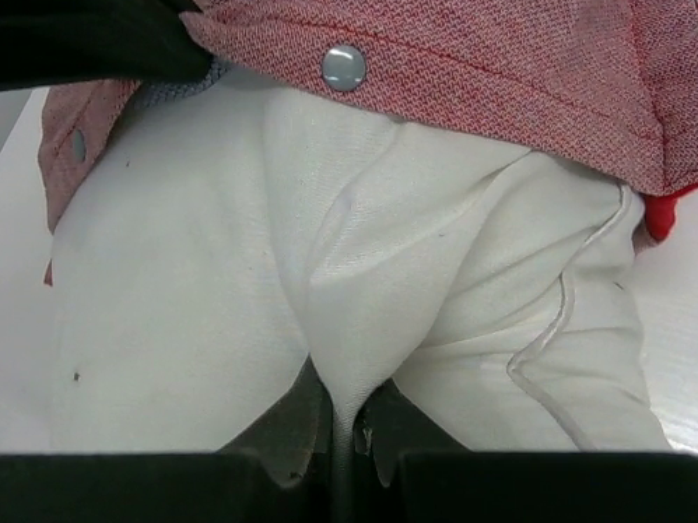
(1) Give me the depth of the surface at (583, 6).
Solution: around 162 mm
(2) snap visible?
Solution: yes
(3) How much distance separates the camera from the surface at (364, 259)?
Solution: around 123 mm
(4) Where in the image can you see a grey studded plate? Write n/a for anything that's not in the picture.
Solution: n/a
